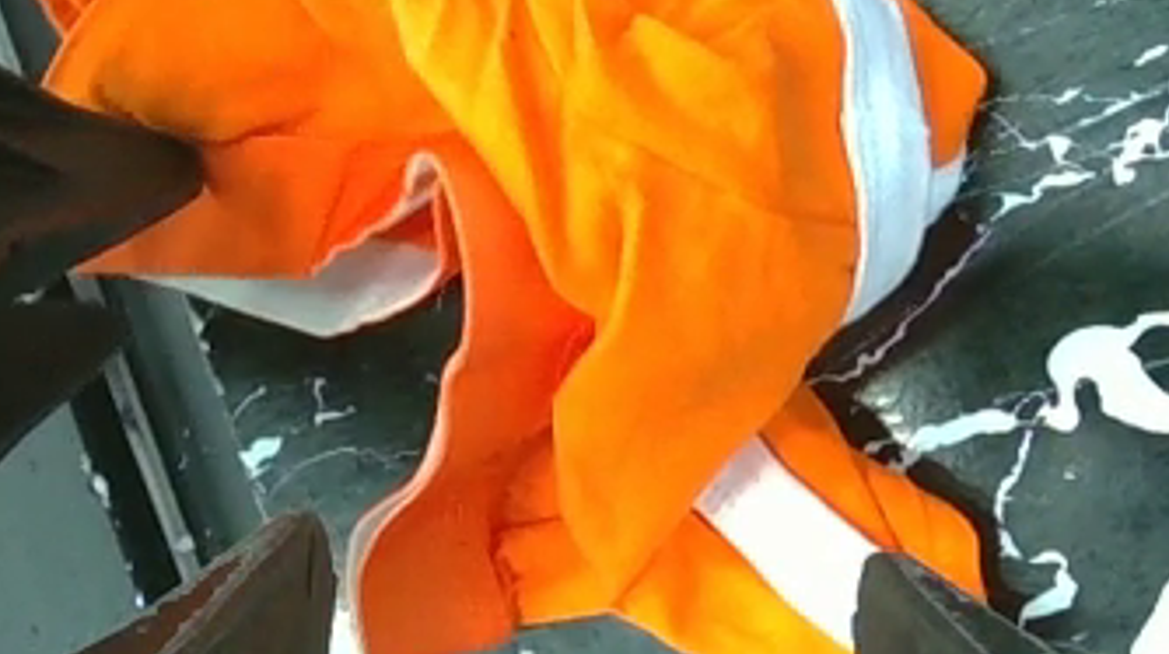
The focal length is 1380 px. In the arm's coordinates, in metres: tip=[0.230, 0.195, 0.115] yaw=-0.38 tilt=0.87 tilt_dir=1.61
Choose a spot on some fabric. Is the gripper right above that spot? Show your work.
Fabric: at (638, 110)
Spot straight below the gripper: (812, 474)
Error right in the image ≈ -0.008 m
Error up in the image ≈ 0.054 m
Image right, in the arm's axes = (cos(yaw), sin(yaw)) = (cos(-0.38), sin(-0.38)) = (0.929, -0.371)
Image up, in the arm's axes = (-sin(yaw), cos(yaw)) = (0.371, 0.929)
Move = error right × image right + error up × image up = -0.008 × (0.929, -0.371) + 0.054 × (0.371, 0.929) = (0.013, 0.053) m
New position = tip + move = (0.230, 0.195) + (0.013, 0.053) = (0.243, 0.248) m
Distance to move = √(0.013² + 0.053²) = 0.055 m
Lined up (within 0.02 m)? 0.055 ≥ 0.02, so no
